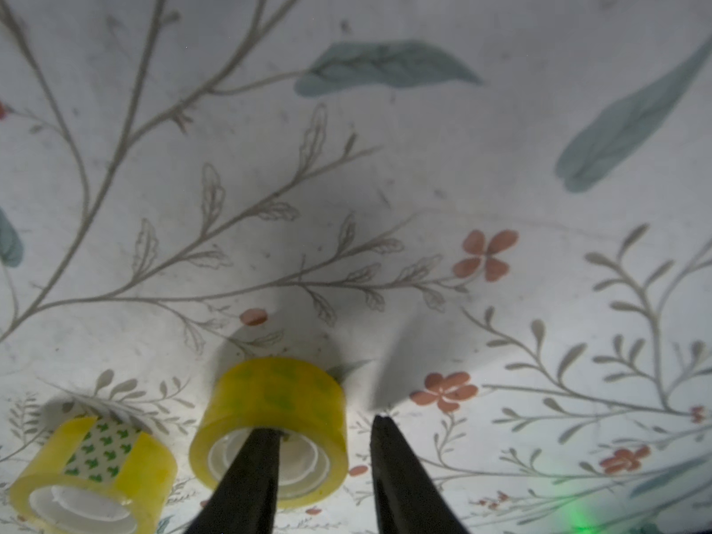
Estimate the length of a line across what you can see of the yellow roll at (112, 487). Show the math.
Real size ≈ 4.6 cm
Edge pixels: (34, 457), (162, 507)
Apparent size = √((162 - 34)² + (507 - 457)²) = 137 px
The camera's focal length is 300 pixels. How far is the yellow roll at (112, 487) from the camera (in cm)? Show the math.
Distance from the camera = focal length × real size / apparent size = 300 × 4.6 / 137 = 10.1 cm
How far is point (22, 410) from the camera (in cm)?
11.0
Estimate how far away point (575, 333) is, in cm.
8.6
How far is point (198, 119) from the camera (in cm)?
6.4
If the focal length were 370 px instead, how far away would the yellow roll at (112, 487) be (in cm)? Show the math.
Distance from the camera = focal length × real size / apparent size = 370 × 4.6 / 137 = 12.4 cm
